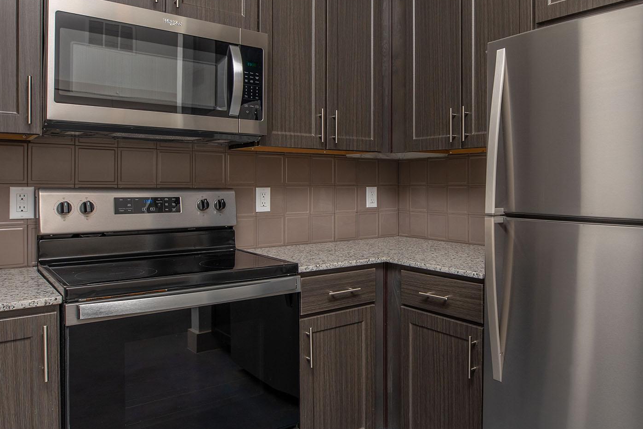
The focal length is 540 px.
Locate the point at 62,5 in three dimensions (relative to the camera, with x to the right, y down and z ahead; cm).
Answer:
(-81, -67, 182)

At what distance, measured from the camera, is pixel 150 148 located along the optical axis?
2319 mm

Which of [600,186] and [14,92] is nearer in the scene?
[600,186]

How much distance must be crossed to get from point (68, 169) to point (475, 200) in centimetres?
174

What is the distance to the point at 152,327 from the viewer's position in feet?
5.86

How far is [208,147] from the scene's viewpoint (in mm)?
2436

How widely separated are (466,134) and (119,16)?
1.36 m

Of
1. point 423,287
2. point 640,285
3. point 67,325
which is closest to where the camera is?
point 640,285

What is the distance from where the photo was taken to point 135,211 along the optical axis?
224 centimetres

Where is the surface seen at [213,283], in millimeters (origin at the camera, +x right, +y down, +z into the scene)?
(-337, 220, 1877)

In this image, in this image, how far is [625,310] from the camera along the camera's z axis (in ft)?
4.23

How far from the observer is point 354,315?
89.0 inches

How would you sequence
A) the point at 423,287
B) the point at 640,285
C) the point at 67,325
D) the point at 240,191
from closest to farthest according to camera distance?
1. the point at 640,285
2. the point at 67,325
3. the point at 423,287
4. the point at 240,191

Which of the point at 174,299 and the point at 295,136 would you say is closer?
the point at 174,299

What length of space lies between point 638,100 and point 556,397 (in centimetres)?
85

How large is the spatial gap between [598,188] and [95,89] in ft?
5.26

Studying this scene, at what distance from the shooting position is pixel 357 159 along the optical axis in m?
2.91

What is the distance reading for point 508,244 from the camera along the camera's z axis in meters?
1.60

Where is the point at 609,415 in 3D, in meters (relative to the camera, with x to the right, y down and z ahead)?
(0.75, 0.53, 1.34)

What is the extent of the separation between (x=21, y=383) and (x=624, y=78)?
179 cm

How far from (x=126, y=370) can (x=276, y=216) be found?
1.09 metres

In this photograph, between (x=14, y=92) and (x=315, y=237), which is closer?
(x=14, y=92)

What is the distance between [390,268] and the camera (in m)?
2.32
